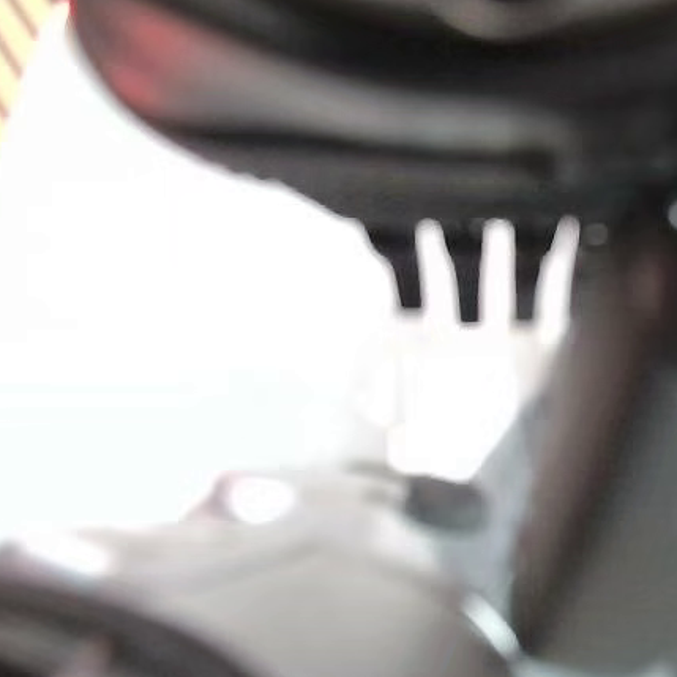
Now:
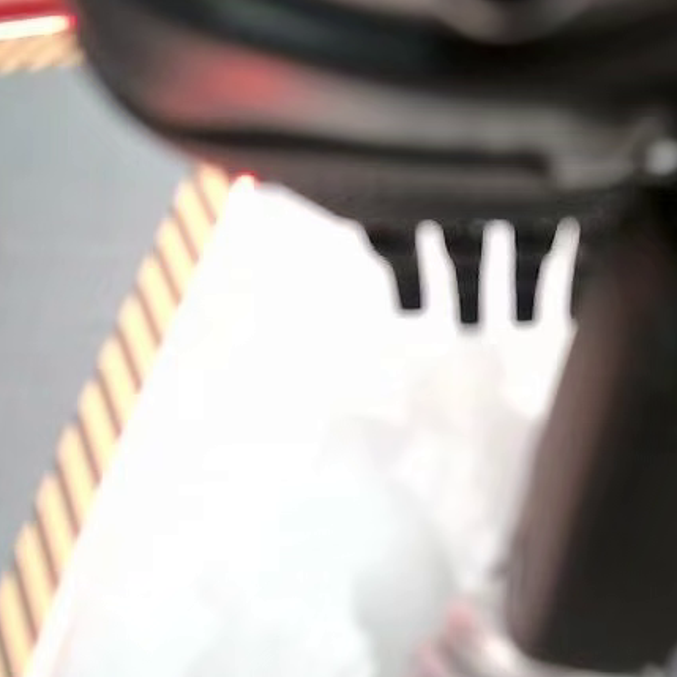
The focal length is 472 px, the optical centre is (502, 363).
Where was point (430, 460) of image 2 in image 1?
[250, 389]
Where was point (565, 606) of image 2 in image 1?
moved
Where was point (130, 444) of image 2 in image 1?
out of view
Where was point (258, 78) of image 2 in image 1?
on the gripper
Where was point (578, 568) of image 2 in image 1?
moved
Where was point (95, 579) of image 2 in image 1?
out of view
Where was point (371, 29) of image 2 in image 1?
on the gripper
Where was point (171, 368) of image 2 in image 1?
out of view
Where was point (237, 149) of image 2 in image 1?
on the gripper
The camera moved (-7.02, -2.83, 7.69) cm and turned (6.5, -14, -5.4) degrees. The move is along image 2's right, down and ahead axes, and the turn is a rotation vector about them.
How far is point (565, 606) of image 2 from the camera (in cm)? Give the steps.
Match in image 1: it moved, so can't triangulate
Estimated depth ≈ 8.2 cm
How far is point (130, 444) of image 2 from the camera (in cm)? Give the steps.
Match in image 1: out of view, so can't triangulate
Estimated depth ≈ 53.8 cm
